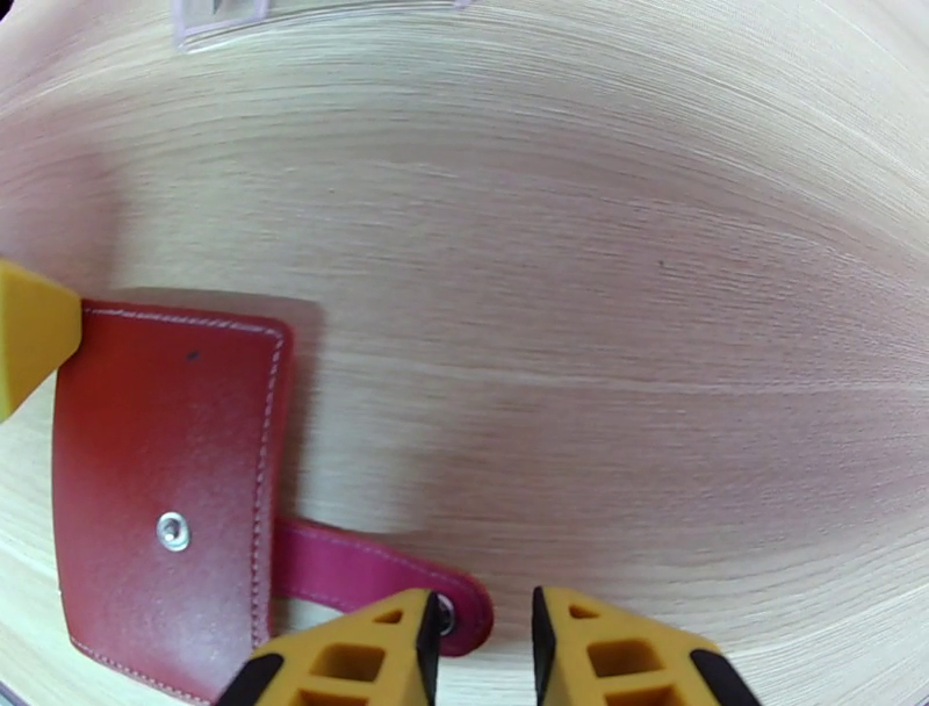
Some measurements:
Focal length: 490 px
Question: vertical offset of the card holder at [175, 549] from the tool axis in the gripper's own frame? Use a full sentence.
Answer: Seen from the wrist camera, the card holder sits off the gripper axis vertically, at 2 mm up.

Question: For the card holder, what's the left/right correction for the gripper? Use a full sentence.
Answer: Seen from the wrist camera, the card holder is offset from the fingertips by 76 mm to the left.

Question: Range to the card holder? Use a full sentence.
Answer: The card holder has a depth from the camera of 94 mm.

